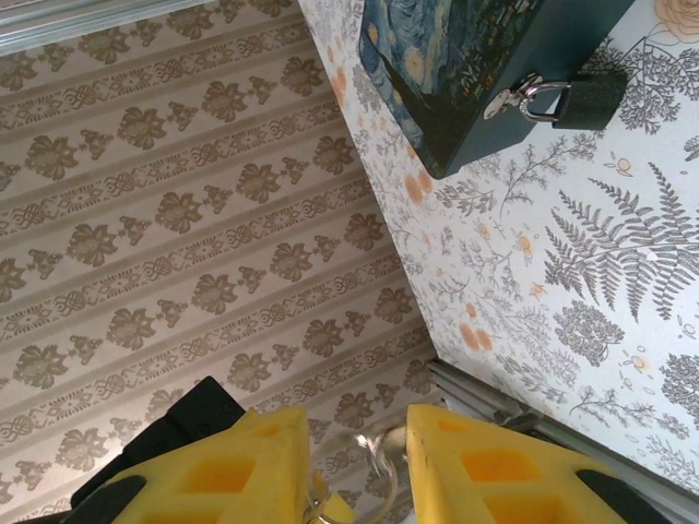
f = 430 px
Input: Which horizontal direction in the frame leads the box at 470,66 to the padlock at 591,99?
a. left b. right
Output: b
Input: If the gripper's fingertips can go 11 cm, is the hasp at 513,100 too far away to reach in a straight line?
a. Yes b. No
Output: a
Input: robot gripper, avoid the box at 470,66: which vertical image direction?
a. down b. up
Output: a
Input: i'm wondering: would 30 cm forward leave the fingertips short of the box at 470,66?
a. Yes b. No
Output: b
